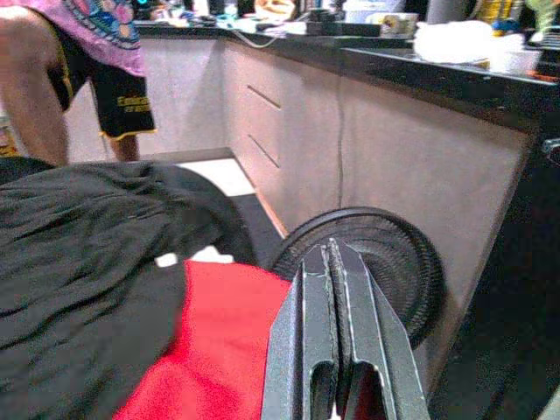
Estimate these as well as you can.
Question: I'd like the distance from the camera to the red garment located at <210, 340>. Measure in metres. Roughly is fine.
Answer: The depth of the red garment located at <210, 340> is 0.22 metres.

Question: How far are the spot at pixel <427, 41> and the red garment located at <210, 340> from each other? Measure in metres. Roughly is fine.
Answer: The distance from the spot at pixel <427, 41> to the red garment located at <210, 340> is 0.55 metres.

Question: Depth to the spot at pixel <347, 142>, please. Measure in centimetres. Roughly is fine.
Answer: From the lens, the spot at pixel <347, 142> is about 80 centimetres away.

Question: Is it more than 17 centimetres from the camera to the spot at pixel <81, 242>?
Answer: Yep

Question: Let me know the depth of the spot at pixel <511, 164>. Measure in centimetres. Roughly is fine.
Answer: The spot at pixel <511, 164> lies at roughly 45 centimetres from the camera.

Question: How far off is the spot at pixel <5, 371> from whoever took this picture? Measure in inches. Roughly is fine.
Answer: The spot at pixel <5, 371> lies at roughly 7 inches from the camera.

